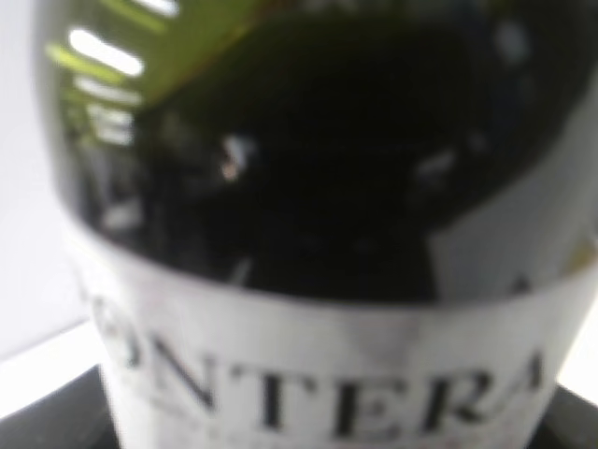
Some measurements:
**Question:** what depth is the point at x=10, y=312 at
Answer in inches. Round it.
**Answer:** It's 16 in away.

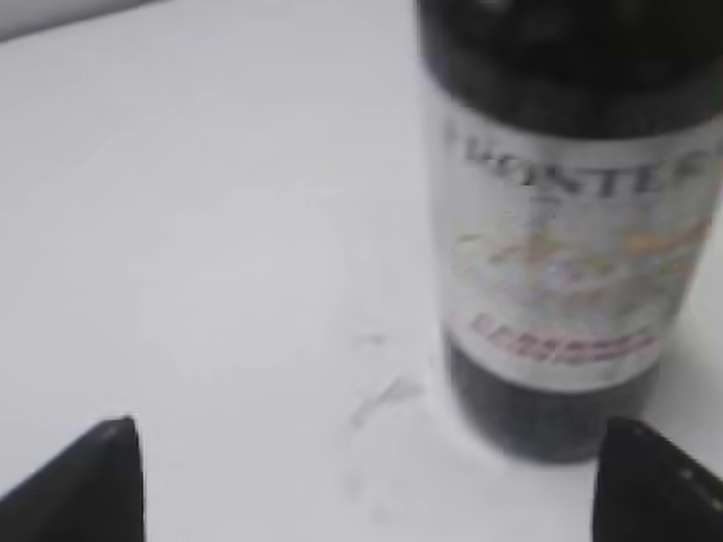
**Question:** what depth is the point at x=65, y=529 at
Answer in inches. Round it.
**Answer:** It's 4 in away.

